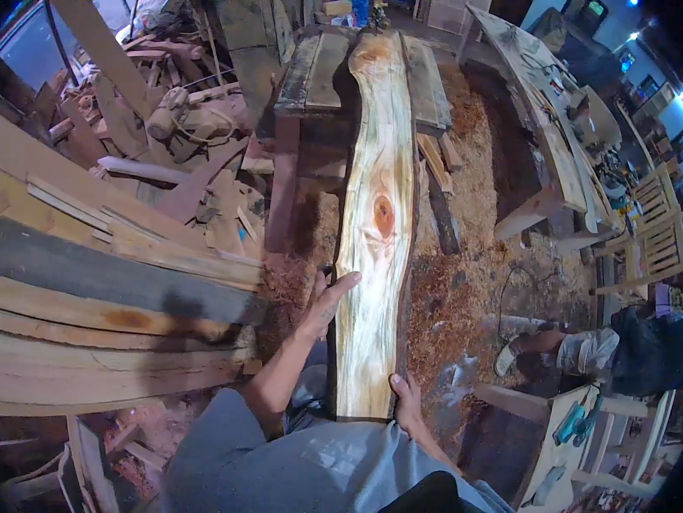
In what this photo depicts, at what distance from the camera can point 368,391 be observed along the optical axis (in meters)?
0.436

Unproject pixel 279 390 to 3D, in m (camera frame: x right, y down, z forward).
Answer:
(-0.101, 0.221, 0.384)

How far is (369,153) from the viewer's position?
0.542 metres

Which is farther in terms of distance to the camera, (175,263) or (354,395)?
(175,263)

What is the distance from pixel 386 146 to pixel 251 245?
1107mm

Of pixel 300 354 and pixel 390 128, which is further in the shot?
pixel 390 128

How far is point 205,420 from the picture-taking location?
0.938 feet

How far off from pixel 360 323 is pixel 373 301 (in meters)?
0.048

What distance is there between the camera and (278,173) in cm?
123.5

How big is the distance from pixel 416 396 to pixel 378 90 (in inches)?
28.70

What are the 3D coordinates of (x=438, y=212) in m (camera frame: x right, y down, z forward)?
(0.612, -0.279, 1.554)

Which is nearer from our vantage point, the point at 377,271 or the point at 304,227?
the point at 377,271

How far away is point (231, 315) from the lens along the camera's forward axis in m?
1.084

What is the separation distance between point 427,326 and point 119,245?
1.565 metres

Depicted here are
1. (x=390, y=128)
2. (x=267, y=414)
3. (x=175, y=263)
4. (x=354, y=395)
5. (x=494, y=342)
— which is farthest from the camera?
(x=494, y=342)

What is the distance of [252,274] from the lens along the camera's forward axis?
4.526ft

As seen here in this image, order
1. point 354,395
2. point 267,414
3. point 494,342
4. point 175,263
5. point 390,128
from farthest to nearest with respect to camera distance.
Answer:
1. point 494,342
2. point 175,263
3. point 390,128
4. point 354,395
5. point 267,414

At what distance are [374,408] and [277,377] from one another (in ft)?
0.627

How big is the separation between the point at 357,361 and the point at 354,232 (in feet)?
0.788

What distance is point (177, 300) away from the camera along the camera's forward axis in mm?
857

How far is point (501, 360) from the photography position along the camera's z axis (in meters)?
1.379

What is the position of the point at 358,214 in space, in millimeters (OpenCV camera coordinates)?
(34, -81, 506)

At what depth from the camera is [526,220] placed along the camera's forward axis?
5.373 ft
